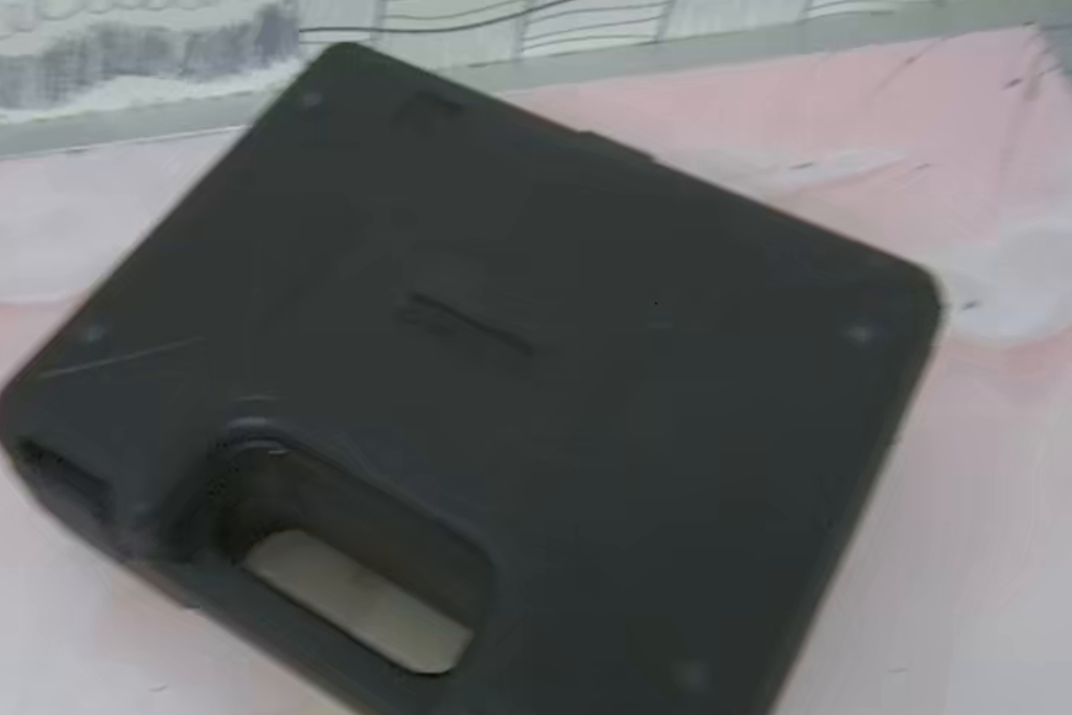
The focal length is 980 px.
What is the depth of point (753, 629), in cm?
23.7
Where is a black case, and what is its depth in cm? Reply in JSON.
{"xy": [451, 342], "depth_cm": 28.5}
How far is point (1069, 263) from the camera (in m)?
0.369
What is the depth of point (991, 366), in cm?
34.8
